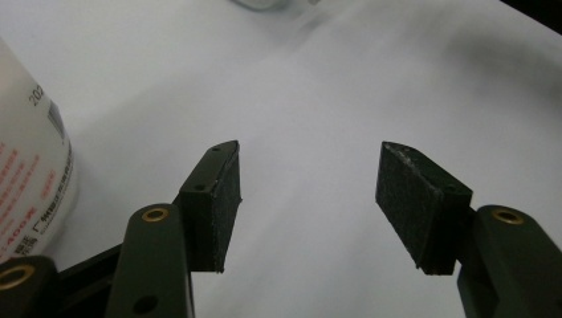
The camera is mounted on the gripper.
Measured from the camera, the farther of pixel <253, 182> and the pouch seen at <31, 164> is pixel <253, 182>.
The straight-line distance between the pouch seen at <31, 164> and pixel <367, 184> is 190 mm.
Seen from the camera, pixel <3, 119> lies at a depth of 100 mm.
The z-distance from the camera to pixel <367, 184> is 210 mm.
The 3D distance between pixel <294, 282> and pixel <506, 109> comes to 271 mm.
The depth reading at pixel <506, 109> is 281 mm.
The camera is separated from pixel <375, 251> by 188 mm.
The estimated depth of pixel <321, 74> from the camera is 251 mm.
